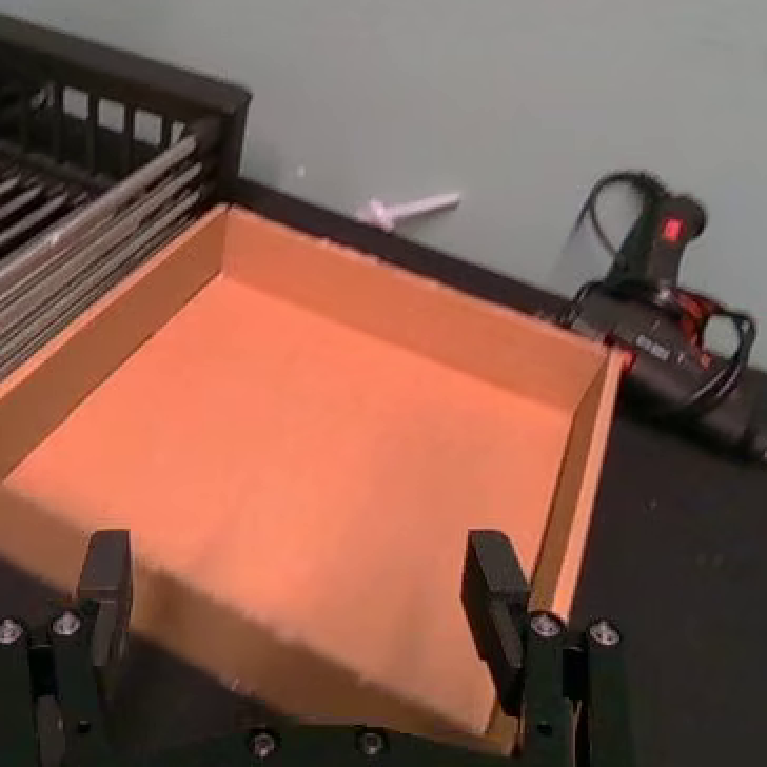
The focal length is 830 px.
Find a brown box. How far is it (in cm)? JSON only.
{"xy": [300, 416], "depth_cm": 35.7}
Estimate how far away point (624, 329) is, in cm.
37.5
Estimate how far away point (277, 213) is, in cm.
50.7
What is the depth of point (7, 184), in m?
0.460
